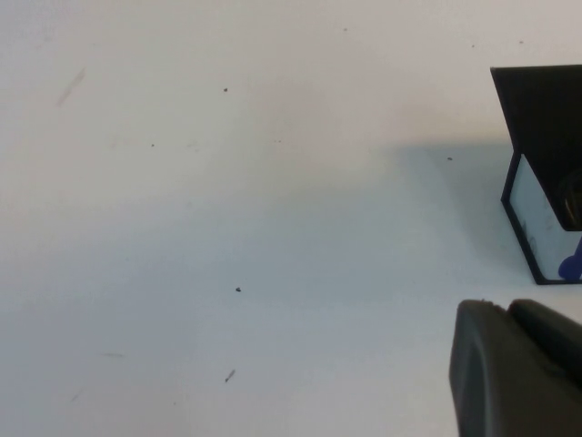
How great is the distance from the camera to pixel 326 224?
0.36m

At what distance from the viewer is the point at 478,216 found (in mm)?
353

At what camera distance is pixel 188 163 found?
1.397ft

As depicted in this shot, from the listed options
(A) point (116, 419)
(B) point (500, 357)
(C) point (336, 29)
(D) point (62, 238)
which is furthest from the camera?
(C) point (336, 29)

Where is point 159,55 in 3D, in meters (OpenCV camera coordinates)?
(-0.131, -0.174, 0.567)

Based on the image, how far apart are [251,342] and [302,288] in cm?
4.6

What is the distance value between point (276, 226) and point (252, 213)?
0.073ft

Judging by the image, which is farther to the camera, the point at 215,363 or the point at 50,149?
the point at 50,149

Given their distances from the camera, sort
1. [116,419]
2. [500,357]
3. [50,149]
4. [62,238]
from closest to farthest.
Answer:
[500,357] < [116,419] < [62,238] < [50,149]

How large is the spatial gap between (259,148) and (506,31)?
280 millimetres

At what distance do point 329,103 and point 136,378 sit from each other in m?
0.28

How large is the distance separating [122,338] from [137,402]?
44 millimetres

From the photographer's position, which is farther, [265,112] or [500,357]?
[265,112]

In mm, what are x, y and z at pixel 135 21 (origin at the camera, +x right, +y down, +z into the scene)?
(-176, -236, 639)

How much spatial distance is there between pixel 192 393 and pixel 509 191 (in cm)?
22.3

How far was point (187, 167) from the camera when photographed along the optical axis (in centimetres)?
42.1

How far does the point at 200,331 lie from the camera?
30.8cm

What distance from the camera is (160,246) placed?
0.36 meters

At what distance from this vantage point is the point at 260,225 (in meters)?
0.37

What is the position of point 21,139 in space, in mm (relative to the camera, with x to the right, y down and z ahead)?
(-228, -74, 475)

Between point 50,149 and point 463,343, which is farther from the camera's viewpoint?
point 50,149

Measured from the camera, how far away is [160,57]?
0.56 metres

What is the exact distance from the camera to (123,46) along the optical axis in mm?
590
